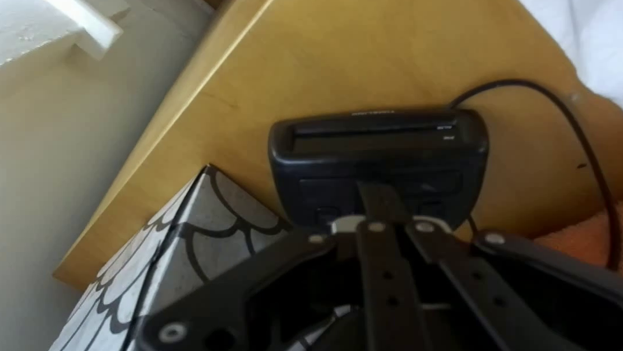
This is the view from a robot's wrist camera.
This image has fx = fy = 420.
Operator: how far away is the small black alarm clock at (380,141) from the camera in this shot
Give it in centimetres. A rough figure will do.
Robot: 19 cm
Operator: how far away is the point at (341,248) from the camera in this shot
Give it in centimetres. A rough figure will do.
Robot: 13 cm
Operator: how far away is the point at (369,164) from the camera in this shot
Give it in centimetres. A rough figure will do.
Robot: 18 cm
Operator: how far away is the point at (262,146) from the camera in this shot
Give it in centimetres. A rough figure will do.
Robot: 22 cm
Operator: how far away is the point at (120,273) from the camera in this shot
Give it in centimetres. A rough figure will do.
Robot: 20 cm
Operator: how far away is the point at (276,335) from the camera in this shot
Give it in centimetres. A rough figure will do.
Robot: 11 cm
